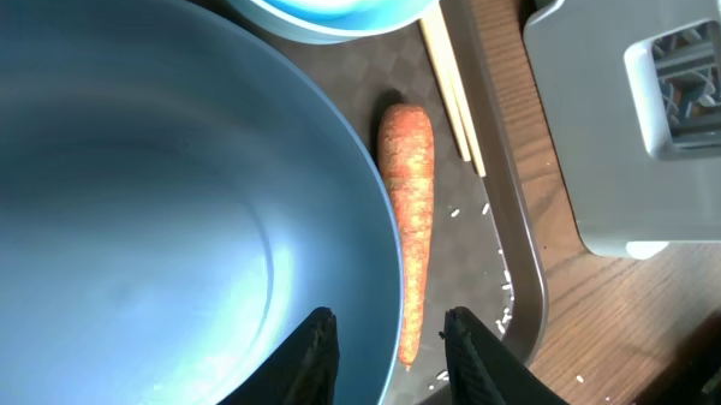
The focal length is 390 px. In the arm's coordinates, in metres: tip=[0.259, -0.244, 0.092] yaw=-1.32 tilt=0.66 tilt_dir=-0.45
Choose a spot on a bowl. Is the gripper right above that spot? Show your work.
Bowl: at (198, 222)
Spot straight below the gripper: (295, 268)
Error right in the picture ≈ -0.039 m
Error up in the picture ≈ 0.020 m
Picture right, in the arm's axes = (cos(yaw), sin(yaw)) = (cos(-1.32), sin(-1.32)) = (0.248, -0.969)
Picture up, in the arm's axes = (-sin(yaw), cos(yaw)) = (0.969, 0.248)
Move = error right × picture right + error up × picture up = -0.039 × (0.248, -0.969) + 0.020 × (0.969, 0.248) = (0.010, 0.043) m
Target = tip + move = (0.259, -0.244) + (0.010, 0.043) = (0.269, -0.201) m
Length of the move = √(0.010² + 0.043²) = 0.044 m
Lined up (within 0.02 m)? 0.044 ≥ 0.02, so no
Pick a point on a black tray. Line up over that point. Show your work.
Black tray: at (373, 72)
Spot straight below the gripper: (295, 268)
Error right in the picture ≈ 0.040 m
Error up in the picture ≈ 0.096 m
Picture right, in the arm's axes = (cos(yaw), sin(yaw)) = (cos(-1.32), sin(-1.32)) = (0.248, -0.969)
Picture up, in the arm's axes = (-sin(yaw), cos(yaw)) = (0.969, 0.248)
Move = error right × picture right + error up × picture up = 0.040 × (0.248, -0.969) + 0.096 × (0.969, 0.248) = (0.103, -0.015) m
Target = tip + move = (0.259, -0.244) + (0.103, -0.015) = (0.362, -0.259) m
Length of the move = √(0.103² + (-0.015)²) = 0.104 m
Lined up to begin with (within 0.02 m)? 0.104 ≥ 0.02, so no
